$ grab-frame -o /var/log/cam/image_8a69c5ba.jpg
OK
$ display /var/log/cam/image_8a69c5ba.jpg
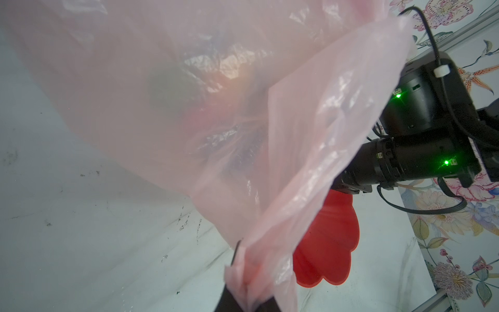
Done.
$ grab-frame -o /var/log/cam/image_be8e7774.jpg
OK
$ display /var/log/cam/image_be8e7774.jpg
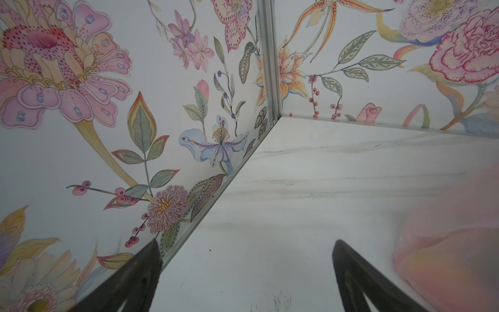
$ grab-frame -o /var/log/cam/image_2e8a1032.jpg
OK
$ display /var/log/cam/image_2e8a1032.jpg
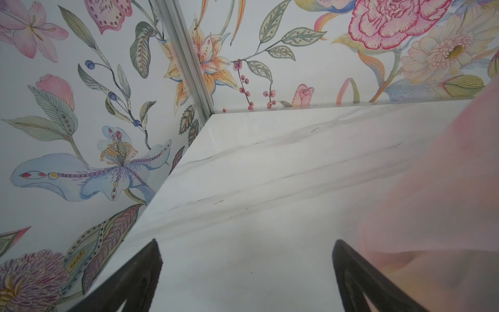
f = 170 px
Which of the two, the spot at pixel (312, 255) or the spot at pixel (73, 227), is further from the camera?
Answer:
the spot at pixel (73, 227)
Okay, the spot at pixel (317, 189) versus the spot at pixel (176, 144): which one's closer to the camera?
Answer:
the spot at pixel (317, 189)
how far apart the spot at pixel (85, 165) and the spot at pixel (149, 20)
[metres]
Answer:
about 0.288 m
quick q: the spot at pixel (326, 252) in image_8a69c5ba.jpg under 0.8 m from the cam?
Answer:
yes
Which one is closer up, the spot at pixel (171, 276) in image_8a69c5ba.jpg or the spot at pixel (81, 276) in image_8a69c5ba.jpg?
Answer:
the spot at pixel (81, 276) in image_8a69c5ba.jpg
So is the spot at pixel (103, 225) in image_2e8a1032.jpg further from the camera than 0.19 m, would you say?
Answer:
yes
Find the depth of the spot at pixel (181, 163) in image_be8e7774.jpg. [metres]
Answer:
about 0.348 m
